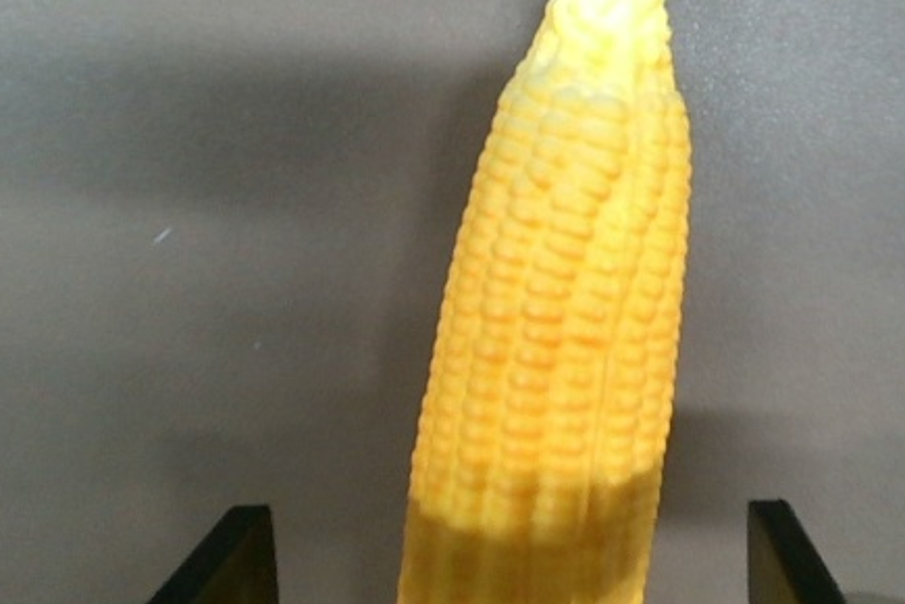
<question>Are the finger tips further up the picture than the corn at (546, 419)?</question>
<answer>no</answer>
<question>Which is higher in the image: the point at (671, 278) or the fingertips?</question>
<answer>the point at (671, 278)</answer>
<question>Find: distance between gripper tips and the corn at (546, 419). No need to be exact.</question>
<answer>0.04 meters</answer>
